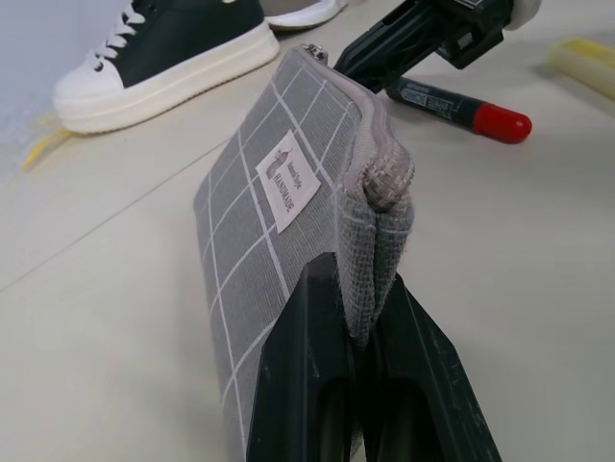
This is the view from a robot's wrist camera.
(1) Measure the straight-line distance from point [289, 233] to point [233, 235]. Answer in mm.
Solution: 43 mm
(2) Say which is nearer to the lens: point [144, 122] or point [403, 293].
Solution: point [403, 293]
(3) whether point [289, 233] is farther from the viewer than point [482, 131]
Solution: no
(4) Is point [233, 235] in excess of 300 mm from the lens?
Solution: no
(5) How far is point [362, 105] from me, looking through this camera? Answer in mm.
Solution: 117 mm
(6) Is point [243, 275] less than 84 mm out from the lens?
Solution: no
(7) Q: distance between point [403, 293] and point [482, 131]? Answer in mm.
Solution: 199 mm
